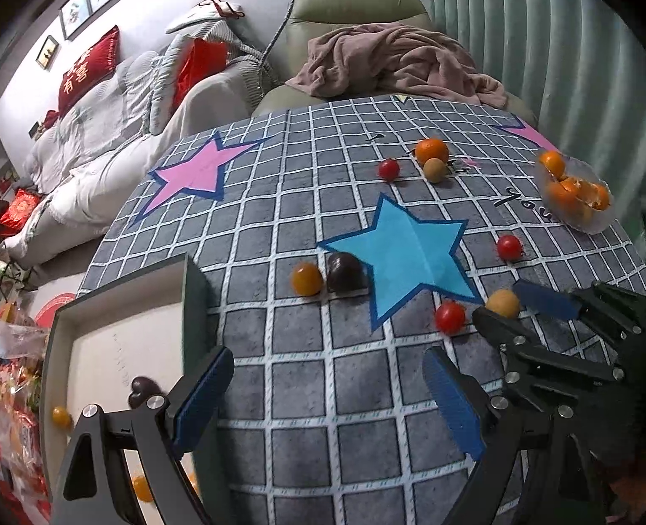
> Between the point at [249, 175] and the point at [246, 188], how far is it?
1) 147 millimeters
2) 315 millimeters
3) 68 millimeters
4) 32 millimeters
4)
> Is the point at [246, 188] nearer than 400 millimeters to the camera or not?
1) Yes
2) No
1)
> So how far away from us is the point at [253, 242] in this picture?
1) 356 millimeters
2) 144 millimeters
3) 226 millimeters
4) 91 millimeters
3)
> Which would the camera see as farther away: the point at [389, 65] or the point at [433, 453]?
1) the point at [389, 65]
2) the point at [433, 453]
1)
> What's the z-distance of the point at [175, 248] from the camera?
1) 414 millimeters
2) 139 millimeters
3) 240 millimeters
3)
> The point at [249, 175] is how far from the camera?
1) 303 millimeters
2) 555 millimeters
1)
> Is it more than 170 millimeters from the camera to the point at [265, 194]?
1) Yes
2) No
1)
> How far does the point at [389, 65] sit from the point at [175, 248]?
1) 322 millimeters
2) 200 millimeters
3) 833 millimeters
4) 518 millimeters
3)
